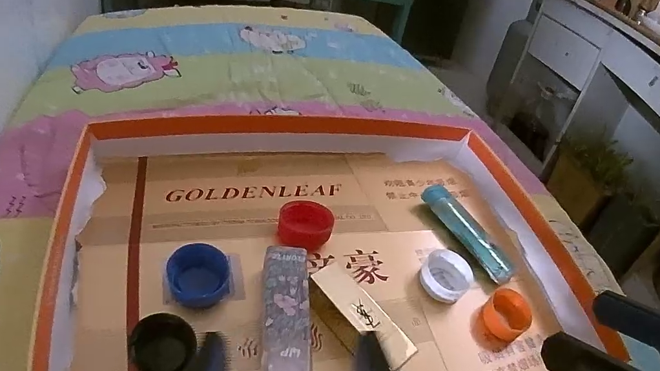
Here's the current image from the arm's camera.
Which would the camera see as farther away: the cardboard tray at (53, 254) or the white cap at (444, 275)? the white cap
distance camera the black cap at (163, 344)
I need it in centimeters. ~16.0 cm
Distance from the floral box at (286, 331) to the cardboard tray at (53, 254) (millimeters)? ~112 mm
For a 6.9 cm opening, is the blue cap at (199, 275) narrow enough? yep
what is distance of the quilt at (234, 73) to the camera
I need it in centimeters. ~37.4 cm
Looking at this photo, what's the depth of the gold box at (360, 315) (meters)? ~0.174 m
